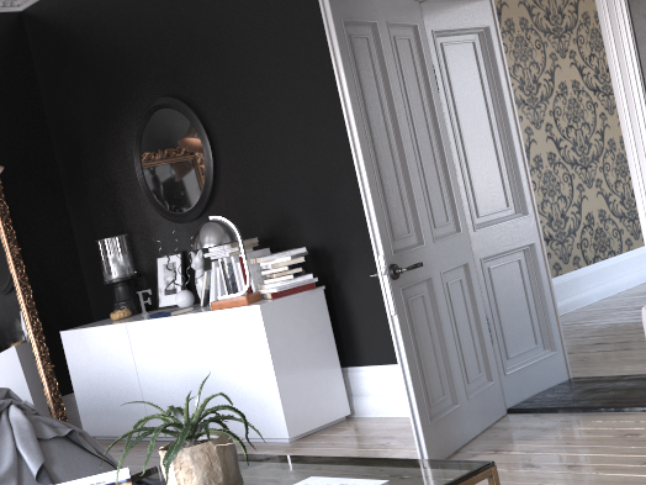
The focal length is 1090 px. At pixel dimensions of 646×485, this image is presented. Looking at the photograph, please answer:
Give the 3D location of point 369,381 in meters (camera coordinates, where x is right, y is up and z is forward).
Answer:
(0.29, -0.89, 6.96)

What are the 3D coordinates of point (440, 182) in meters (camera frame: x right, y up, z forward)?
(0.64, 0.33, 6.06)

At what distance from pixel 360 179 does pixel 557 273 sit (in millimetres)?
4886

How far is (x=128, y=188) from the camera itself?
333 inches

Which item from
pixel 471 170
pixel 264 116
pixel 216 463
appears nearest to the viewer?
pixel 216 463

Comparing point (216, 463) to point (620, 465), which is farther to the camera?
point (620, 465)

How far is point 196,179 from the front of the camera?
7798mm

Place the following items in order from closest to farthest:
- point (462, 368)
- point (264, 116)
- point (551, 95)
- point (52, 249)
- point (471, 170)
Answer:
point (462, 368) → point (471, 170) → point (264, 116) → point (52, 249) → point (551, 95)

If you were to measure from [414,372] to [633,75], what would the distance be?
1745 mm

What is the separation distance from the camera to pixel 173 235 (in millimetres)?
7728

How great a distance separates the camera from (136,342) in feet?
24.9

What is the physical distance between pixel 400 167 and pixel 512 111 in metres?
1.33

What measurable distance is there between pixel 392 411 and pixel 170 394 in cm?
159

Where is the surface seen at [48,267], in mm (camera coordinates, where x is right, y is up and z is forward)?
(-2273, -202, 8916)

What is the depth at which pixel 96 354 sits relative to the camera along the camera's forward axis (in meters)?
7.99

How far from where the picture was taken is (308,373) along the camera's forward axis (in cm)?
681

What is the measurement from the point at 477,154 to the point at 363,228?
2.73 ft

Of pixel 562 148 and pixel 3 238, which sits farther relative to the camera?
pixel 562 148

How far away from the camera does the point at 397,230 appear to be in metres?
5.55

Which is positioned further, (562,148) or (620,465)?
(562,148)

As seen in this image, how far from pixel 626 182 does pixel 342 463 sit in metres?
7.91

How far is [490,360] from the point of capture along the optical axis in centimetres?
617

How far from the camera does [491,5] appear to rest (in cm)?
671
